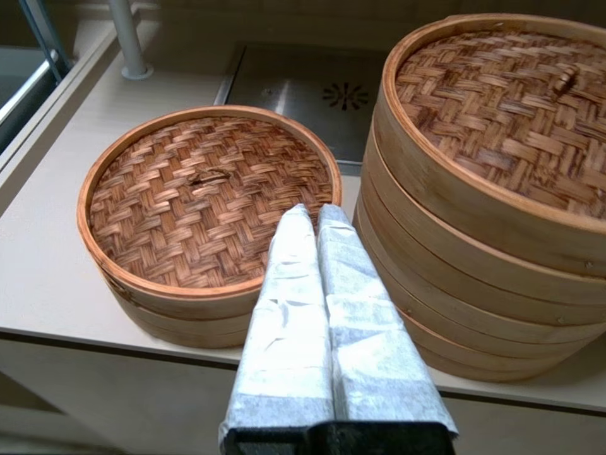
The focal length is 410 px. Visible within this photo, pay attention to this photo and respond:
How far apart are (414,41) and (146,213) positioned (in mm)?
290

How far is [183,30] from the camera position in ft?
2.512

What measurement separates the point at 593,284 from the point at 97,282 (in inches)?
17.42

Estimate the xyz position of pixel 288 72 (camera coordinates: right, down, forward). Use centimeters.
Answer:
(-2.4, -26.2, 69.5)

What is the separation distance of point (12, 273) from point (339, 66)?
574mm

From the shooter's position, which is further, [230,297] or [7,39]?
[7,39]

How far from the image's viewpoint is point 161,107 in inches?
24.91

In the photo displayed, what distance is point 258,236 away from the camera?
391mm

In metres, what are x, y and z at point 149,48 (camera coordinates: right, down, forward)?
(-0.278, -0.323, 0.729)

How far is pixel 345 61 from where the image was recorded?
71.6cm

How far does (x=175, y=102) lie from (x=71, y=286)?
336 mm

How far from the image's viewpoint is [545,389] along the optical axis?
39.2 cm

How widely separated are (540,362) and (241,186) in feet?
1.027

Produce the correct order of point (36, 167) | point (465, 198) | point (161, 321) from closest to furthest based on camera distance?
point (465, 198) → point (161, 321) → point (36, 167)

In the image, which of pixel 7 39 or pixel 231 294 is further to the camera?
pixel 7 39

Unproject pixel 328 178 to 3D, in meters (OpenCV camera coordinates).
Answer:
(0.026, -0.050, 0.426)

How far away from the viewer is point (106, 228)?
1.294 ft

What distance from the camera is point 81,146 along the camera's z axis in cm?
57.7

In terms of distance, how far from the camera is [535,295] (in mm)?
273

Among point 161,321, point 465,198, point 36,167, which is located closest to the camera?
point 465,198

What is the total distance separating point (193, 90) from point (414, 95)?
437 mm

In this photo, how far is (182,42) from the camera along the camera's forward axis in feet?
2.431

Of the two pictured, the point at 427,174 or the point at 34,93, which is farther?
the point at 34,93
